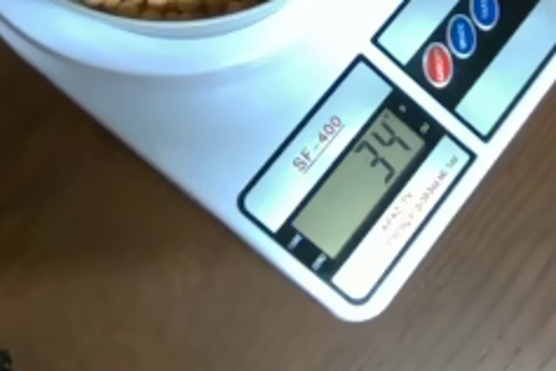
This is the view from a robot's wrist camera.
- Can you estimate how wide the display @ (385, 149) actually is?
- I'd estimate 0.019 metres.
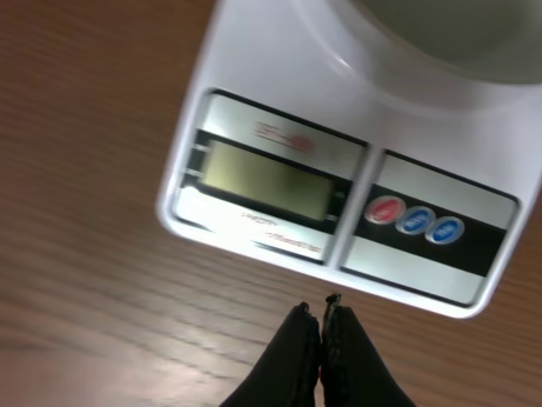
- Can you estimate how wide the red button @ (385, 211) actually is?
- I'd estimate 0.014 metres.
